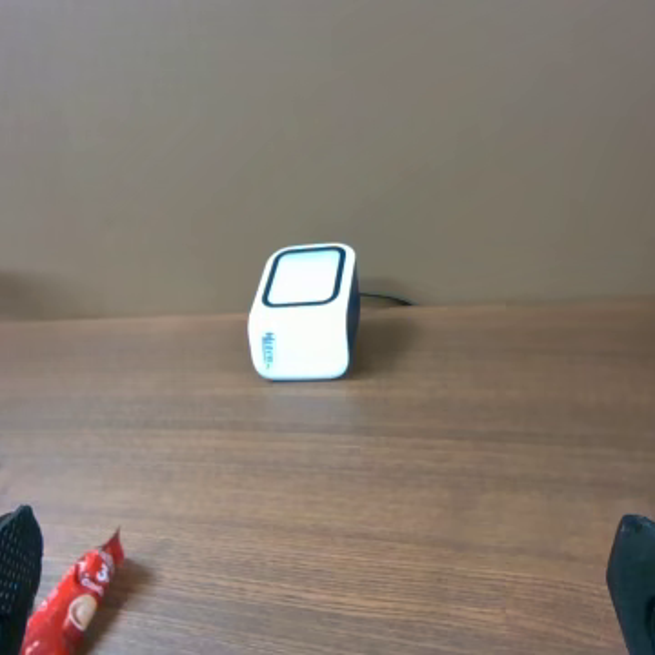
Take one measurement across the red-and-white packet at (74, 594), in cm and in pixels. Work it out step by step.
Real size ≈ 2.4 cm
Edge pixels: (56, 585), (97, 606)
Apparent size = √((97 - 56)² + (606 - 585)²) = 46 px
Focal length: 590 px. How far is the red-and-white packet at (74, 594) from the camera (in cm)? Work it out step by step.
Distance from the camera = focal length × real size / apparent size = 590 × 2.4 / 46 = 30.8 cm
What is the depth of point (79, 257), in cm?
72.8
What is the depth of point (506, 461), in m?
0.393
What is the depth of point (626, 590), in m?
0.090
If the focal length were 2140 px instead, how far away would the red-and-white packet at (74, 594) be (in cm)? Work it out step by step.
Distance from the camera = focal length × real size / apparent size = 2140 × 2.4 / 46 = 111.7 cm
